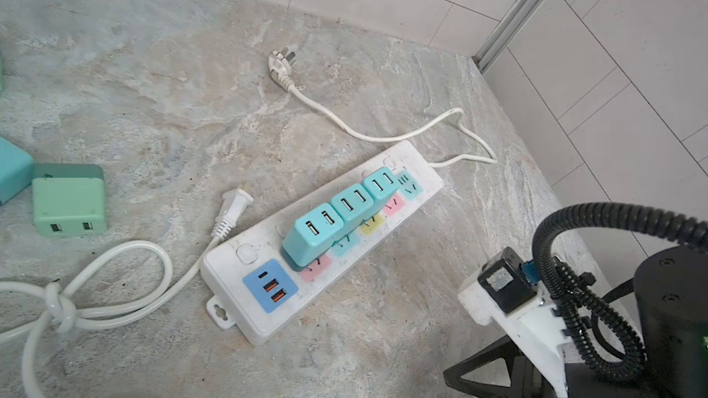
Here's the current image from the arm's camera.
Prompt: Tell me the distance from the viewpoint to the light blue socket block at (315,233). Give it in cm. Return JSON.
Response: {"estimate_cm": 26.9}

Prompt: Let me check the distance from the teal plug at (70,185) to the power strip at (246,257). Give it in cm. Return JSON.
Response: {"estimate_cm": 13.1}

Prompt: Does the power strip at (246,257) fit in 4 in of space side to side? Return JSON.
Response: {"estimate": true}

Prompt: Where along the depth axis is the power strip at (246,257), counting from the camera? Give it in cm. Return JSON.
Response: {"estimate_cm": 27.9}

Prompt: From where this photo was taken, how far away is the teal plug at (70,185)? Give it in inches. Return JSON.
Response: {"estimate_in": 9.8}

